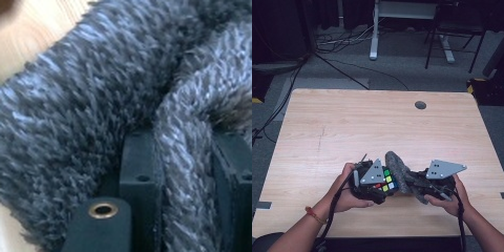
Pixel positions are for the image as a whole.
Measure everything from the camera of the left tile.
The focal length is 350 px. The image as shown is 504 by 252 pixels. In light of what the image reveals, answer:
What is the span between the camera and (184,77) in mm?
94

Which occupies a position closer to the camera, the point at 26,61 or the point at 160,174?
the point at 160,174

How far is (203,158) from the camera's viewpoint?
0.09 meters

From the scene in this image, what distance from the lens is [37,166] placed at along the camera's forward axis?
0.282 feet

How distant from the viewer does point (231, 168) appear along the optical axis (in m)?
0.08

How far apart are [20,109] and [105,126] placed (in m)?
0.02

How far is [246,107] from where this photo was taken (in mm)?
93

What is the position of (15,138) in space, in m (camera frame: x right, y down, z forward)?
(-0.026, 0.003, 0.085)

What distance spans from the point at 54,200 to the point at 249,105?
0.06m

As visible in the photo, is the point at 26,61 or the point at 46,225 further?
the point at 26,61

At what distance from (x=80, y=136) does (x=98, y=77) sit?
0.01 metres

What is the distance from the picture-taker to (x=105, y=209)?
0.07 m

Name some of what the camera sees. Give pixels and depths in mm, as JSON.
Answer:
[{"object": "fuzzy grey cloth", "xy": [149, 88], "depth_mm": 92}]

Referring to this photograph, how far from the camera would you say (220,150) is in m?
0.09

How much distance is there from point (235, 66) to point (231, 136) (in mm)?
19

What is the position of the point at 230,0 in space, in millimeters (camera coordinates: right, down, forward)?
(29, -34, 93)

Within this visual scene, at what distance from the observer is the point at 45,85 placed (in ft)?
0.29
